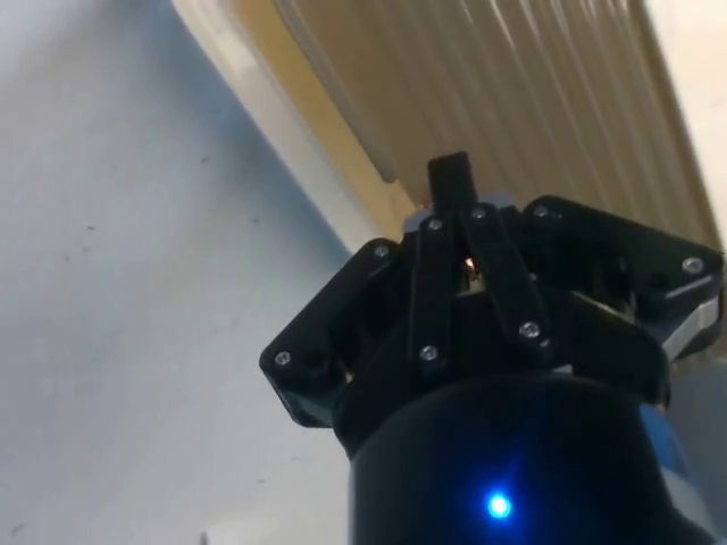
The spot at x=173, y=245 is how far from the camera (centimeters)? The distance from the camera to the spot at x=173, y=245 is 49.0 cm.
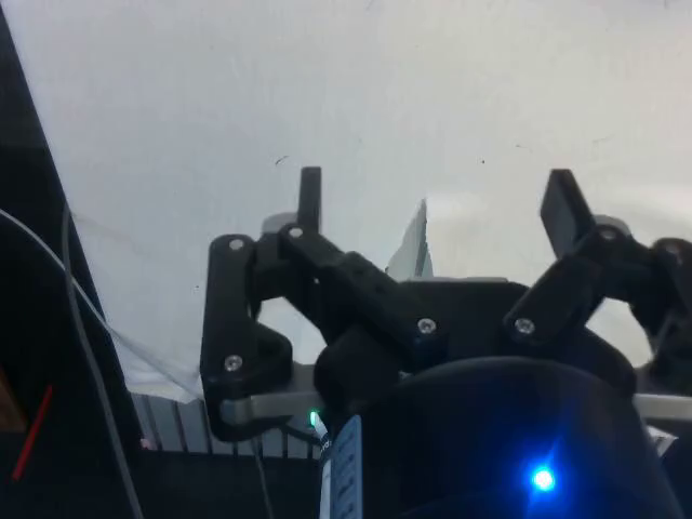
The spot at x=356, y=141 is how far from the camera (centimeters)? The distance from the camera to the spot at x=356, y=141 is 63.0 cm.
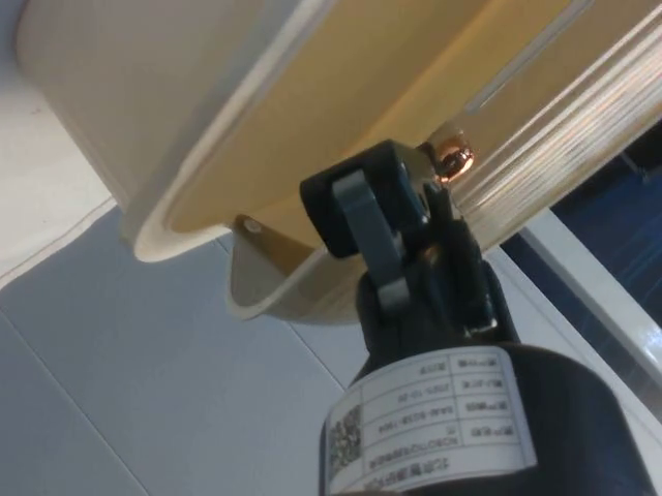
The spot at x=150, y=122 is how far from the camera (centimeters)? The distance from the camera to the spot at x=150, y=122 is 29.4 cm.
